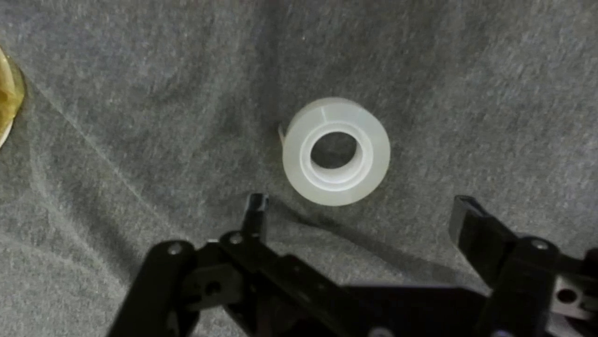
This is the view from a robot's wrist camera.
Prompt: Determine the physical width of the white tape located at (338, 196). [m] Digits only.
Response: 0.056

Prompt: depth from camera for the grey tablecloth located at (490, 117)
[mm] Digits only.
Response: 182

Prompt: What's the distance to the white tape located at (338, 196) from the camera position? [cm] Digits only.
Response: 18.5

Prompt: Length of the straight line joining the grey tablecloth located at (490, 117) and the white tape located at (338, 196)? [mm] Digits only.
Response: 91

